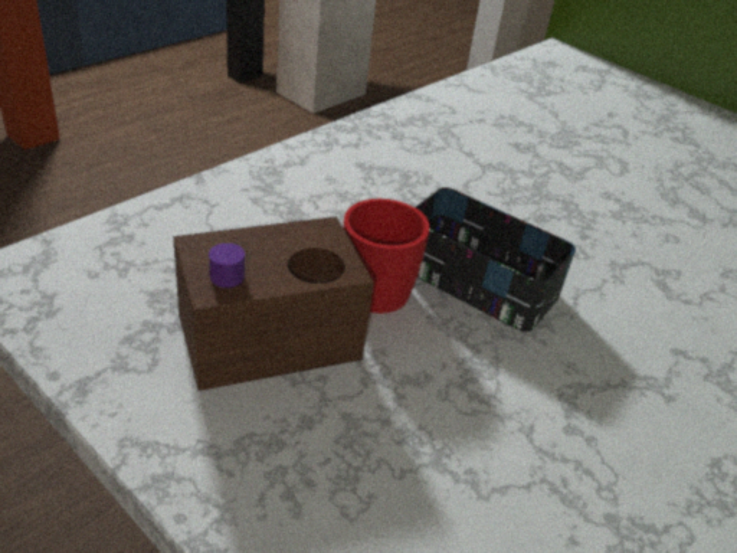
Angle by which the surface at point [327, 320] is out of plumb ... 0 deg
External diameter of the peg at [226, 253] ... 23 millimeters
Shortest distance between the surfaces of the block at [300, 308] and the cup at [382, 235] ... 5 millimeters
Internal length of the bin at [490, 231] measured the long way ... 127 millimeters
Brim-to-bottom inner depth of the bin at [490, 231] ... 50 millimeters
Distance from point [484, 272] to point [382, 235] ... 90 millimeters
